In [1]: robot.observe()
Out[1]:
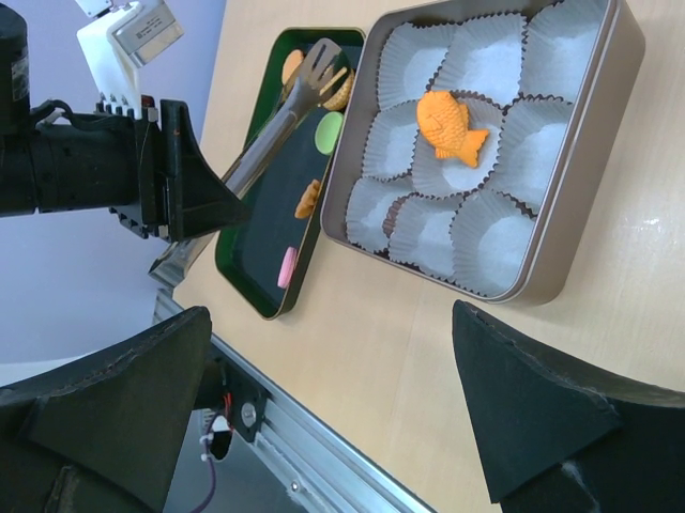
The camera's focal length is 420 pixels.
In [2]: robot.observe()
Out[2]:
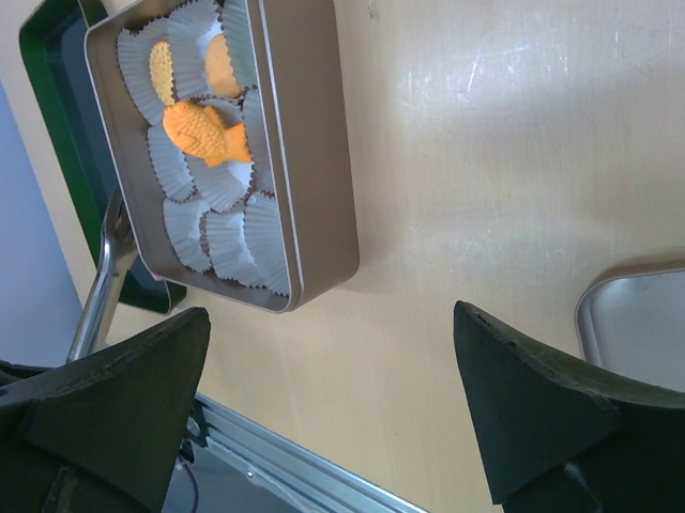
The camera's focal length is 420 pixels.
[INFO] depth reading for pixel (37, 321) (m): 0.70
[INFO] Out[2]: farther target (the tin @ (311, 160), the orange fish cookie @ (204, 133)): orange fish cookie
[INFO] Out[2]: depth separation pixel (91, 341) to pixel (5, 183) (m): 0.30
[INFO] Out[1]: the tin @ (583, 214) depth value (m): 0.25
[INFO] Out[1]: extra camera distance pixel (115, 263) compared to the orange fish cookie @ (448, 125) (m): 0.40
